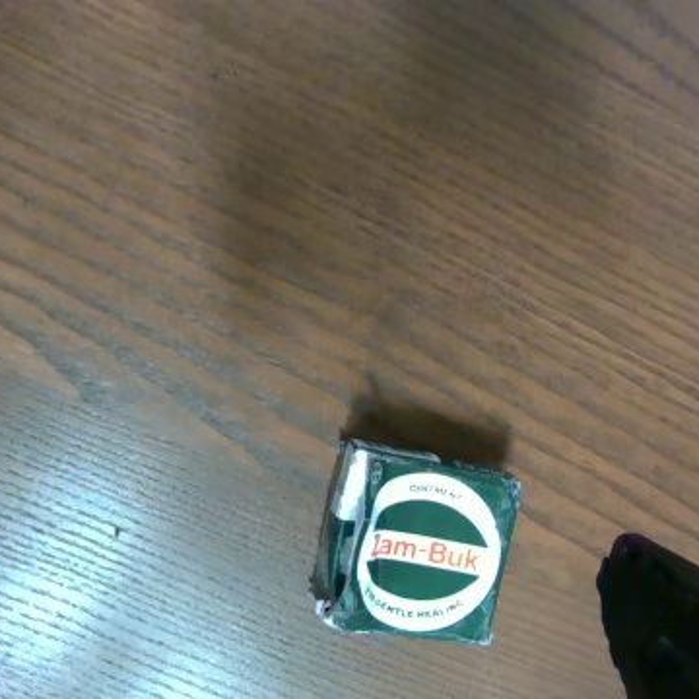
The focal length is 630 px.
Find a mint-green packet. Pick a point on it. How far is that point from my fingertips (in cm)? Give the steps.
Where the fingertips would meet: at (284, 573), depth ~ 9.5 cm
Mint-green packet: at (416, 532), depth ~ 21.6 cm
Forward = object depth - fingertip depth = 21.6 - 9.5 = 12.1 cm
Right of the fingertips ~ 4.4 cm
Down from the fingertips ~ 2.9 cm
Straight-line distance = sqrt(forward**2 + right**2 + down**2) = sqrt(12.1**2 + 4.4**2 + 2.9**2) = 13.2 cm
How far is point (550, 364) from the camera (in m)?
0.25
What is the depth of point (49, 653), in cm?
23.6
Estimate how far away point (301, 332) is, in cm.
23.8
